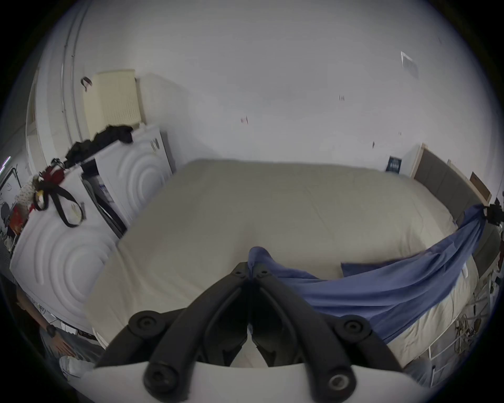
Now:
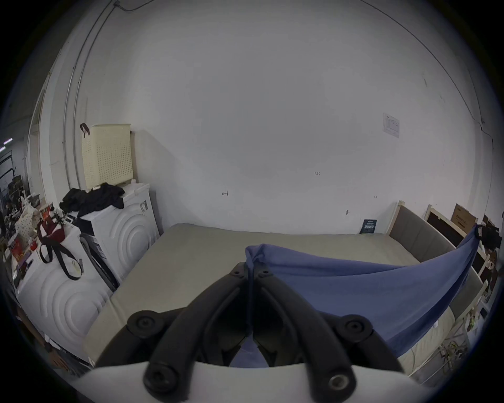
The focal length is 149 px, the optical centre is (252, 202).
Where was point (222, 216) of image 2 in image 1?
[242, 146]
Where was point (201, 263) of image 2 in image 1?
[223, 188]
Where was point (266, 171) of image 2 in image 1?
[287, 94]
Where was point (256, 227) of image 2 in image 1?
[278, 156]
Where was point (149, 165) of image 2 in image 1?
[158, 105]
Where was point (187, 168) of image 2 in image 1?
[201, 98]
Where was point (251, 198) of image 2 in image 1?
[272, 123]
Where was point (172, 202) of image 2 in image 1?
[185, 139]
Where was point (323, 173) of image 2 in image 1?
[347, 99]
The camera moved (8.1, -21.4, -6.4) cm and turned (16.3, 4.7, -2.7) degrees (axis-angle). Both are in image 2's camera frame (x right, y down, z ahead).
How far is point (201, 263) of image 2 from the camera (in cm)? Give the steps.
Match in image 1: (223, 188)
Lens distortion: too large to triangulate
Estimated depth ≈ 75.1 cm
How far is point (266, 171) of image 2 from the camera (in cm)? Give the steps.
Match in image 1: (287, 94)
Lens distortion: too large to triangulate
Estimated depth ≈ 98.4 cm
